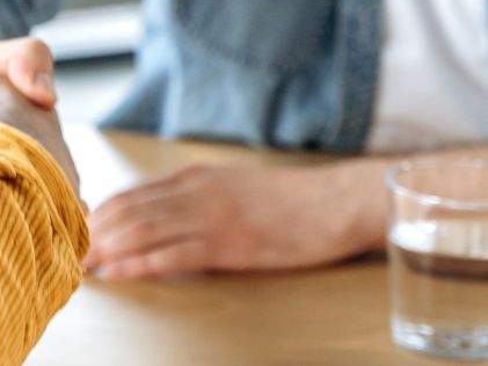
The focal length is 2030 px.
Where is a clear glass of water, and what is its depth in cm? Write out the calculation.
Pixel: (439, 257)
Opposite edges: (437, 162), (442, 354)
Span in the image = sqrt((442 - 437)^2 + (354 - 162)^2) = 192 px
True span ≈ 9.7 cm
Depth = focal length * true span / span in the image = 2030 * 9.7 / 192 = 102.6 cm
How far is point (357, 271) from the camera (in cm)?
112.2
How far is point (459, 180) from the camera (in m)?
1.071
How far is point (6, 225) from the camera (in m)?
0.793
